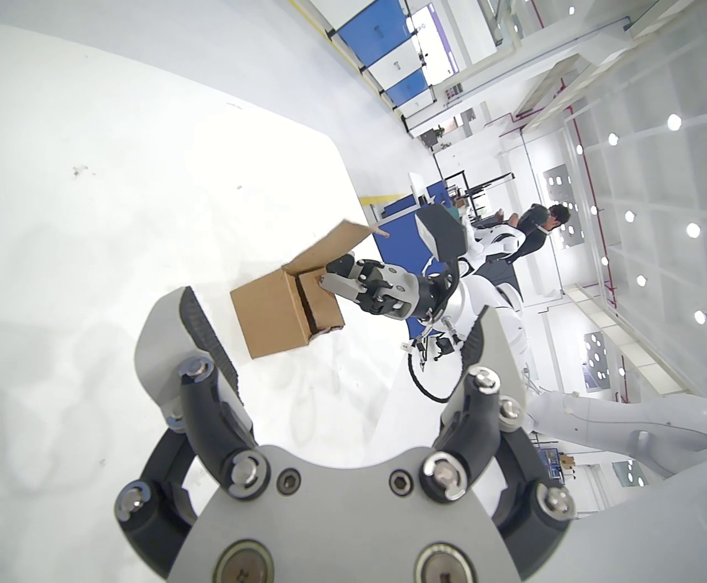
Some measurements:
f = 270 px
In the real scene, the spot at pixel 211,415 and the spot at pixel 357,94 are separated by 462.8 centimeters, point to point.
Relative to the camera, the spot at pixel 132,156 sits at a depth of 23.4 centimeters.
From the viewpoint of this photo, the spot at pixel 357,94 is 365.0 centimeters away.
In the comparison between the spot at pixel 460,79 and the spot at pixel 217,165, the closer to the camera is the spot at pixel 217,165.
